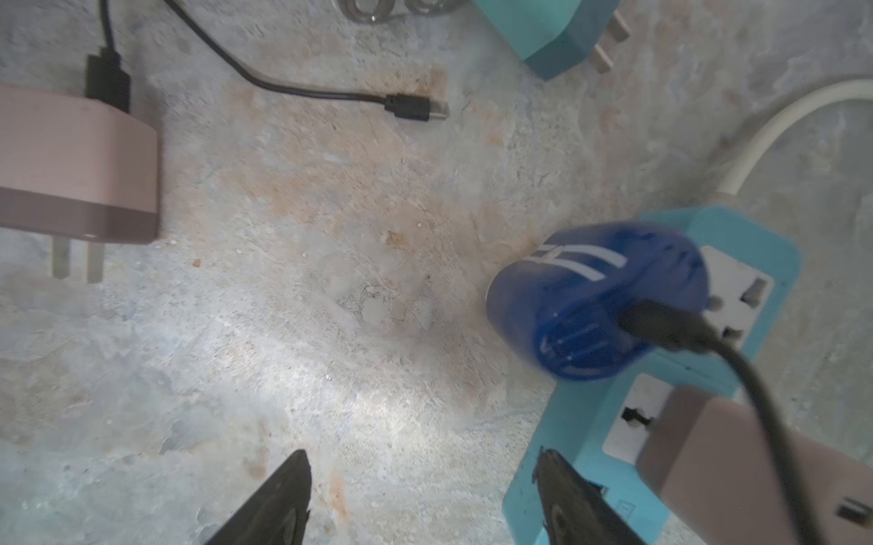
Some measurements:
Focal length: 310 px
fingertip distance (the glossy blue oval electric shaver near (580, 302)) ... 64 millimeters
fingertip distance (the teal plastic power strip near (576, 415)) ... 74 millimeters
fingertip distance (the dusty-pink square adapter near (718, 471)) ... 92 millimeters
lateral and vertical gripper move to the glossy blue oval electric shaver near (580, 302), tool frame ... 41 millimeters right, then 49 millimeters up
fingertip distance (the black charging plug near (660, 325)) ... 73 millimeters
